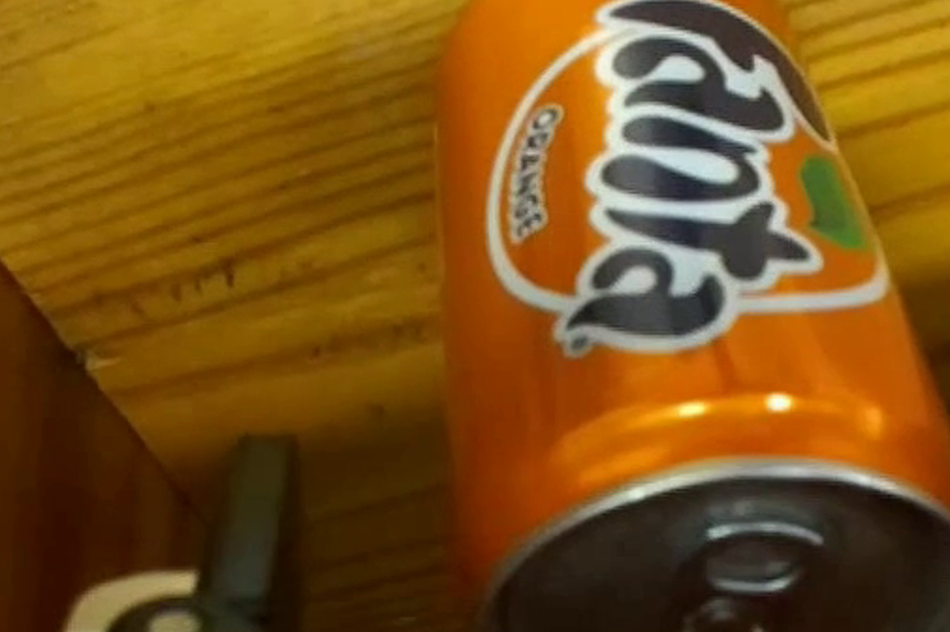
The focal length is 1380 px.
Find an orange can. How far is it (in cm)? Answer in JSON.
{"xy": [712, 484], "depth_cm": 13.8}
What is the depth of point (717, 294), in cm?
15.3
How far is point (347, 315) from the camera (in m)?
0.253
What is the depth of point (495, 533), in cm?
14.9
